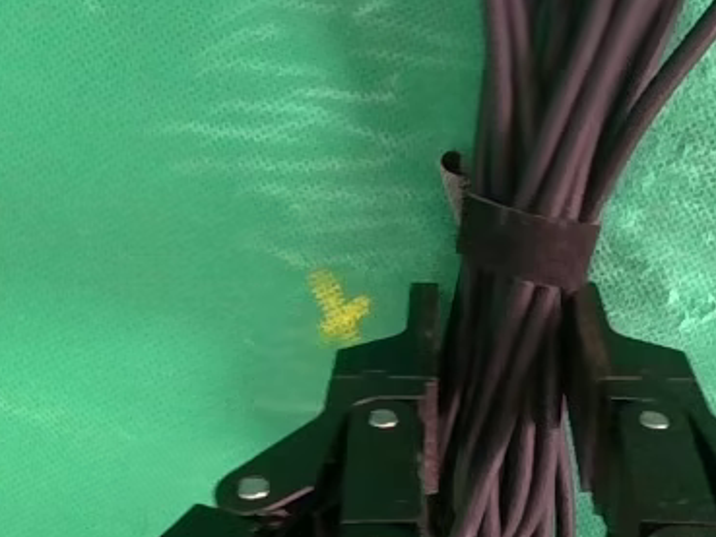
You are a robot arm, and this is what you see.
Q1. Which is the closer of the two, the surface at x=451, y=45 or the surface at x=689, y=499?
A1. surface at x=689, y=499

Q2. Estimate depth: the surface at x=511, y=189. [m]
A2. 0.14

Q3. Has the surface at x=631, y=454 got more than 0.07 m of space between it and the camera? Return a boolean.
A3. True

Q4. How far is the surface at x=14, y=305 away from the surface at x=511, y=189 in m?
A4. 0.11

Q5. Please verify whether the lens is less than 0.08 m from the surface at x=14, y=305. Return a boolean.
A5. False

